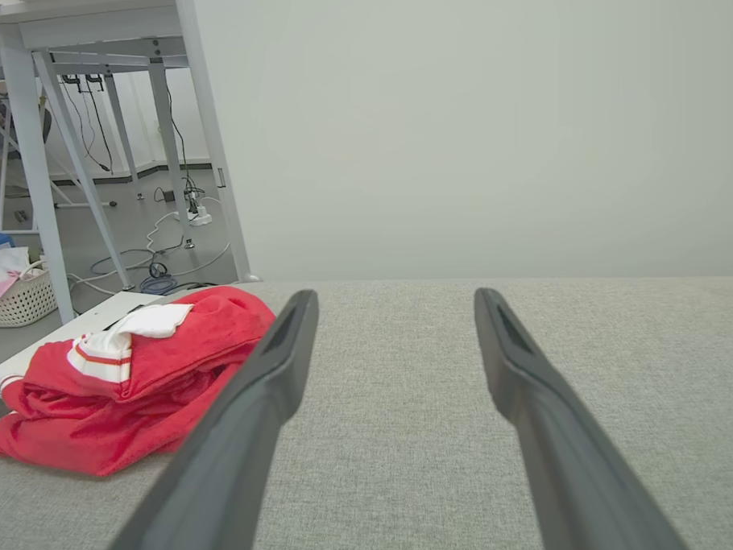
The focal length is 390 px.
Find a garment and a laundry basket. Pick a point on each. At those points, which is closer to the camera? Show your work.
Garment: pixel (138, 378), depth ~ 24.4 cm
Laundry basket: pixel (5, 292), depth ~ 105.0 cm
Comparison: 24.4 < 105.0
Closer to the camera: garment
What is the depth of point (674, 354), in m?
0.322
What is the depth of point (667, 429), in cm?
25.7
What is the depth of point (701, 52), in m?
0.546
